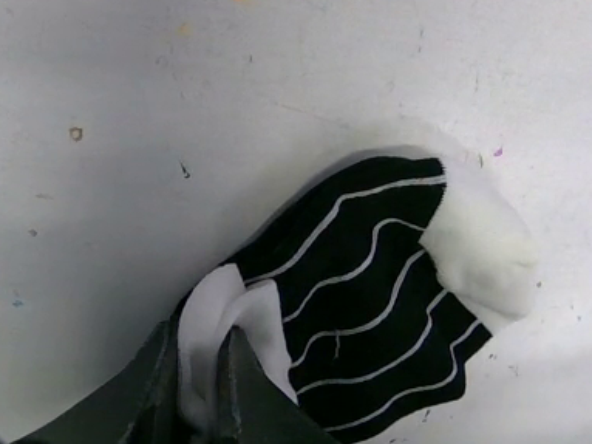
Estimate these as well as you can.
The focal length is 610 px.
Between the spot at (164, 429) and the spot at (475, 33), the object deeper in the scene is the spot at (475, 33).
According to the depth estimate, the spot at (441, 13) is 154 millimetres from the camera.
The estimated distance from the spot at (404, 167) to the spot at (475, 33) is 39 millimetres.
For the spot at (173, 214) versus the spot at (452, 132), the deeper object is the spot at (452, 132).
